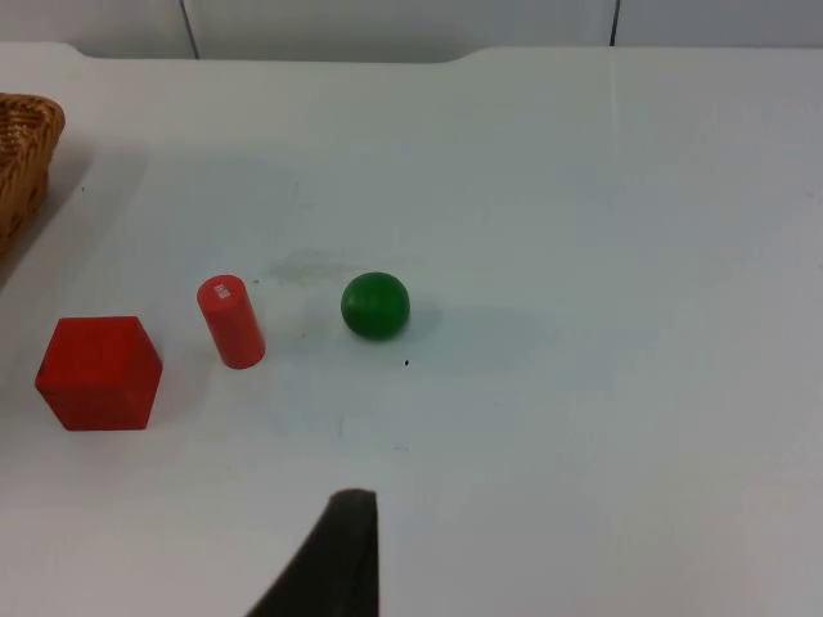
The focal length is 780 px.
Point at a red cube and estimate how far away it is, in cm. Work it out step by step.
Location: (98, 375)
Edge pixels: (37, 373), (160, 373)
Apparent span = 160 - 37 = 123 px
Real span ≈ 7.2 cm
Depth = focal length · real span / apparent span = 780 · 7.2 / 123 = 45.7 cm
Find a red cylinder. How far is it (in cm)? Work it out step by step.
Location: (224, 302)
Edge pixels: (210, 329), (253, 314)
Apparent span = √((253 - 210)² + (329 - 314)²) = 46 px
Real span ≈ 2.8 cm
Depth = focal length · real span / apparent span = 780 · 2.8 / 46 = 47.5 cm
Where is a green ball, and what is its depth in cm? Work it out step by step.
Location: (376, 298)
Edge pixels: (341, 306), (409, 306)
Apparent span = 409 - 341 = 68 px
Real span ≈ 4.4 cm
Depth = focal length · real span / apparent span = 780 · 4.4 / 68 = 50.5 cm
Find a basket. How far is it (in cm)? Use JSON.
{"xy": [32, 121], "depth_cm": 59.1}
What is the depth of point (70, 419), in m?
0.47
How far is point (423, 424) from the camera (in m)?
0.47
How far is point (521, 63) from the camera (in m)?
0.73
